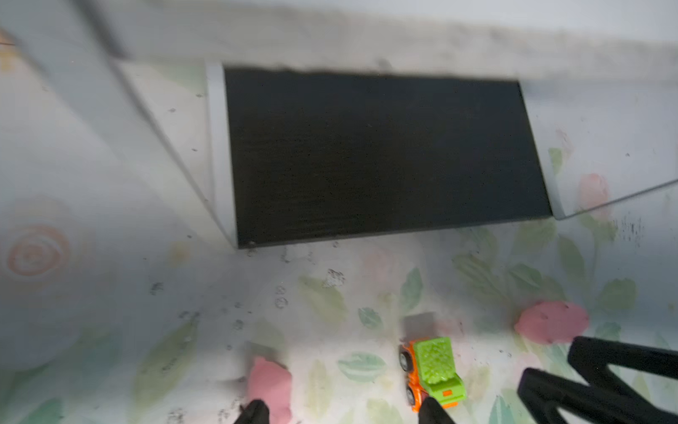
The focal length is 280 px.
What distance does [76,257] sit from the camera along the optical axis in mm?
178

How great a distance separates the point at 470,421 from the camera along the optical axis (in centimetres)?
20.2

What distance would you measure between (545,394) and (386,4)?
0.172 meters

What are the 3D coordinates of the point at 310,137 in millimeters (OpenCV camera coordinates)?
(-22, -52, 225)

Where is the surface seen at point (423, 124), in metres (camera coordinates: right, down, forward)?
(0.073, -0.069, 0.252)

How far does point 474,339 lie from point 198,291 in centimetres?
21.4

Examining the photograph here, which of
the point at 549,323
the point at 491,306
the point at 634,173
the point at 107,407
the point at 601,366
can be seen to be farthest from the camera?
the point at 634,173

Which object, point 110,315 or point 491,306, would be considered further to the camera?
point 491,306

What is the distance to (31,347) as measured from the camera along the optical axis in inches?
6.33

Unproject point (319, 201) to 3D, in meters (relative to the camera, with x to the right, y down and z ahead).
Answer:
(-0.015, -0.006, 0.213)

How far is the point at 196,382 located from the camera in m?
0.173

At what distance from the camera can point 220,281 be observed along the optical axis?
19.2 cm

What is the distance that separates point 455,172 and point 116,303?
265 mm

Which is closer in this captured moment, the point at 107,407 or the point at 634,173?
the point at 107,407

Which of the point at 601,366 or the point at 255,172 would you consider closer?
the point at 601,366

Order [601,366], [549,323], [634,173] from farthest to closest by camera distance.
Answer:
[634,173] → [549,323] → [601,366]

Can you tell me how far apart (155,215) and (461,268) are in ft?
0.776

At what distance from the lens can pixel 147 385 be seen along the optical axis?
167mm

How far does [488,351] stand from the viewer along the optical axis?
22.1 centimetres

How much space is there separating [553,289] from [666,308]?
0.469 ft

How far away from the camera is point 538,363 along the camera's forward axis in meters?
0.228

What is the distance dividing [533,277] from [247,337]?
248 mm

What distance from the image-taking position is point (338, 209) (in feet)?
0.702
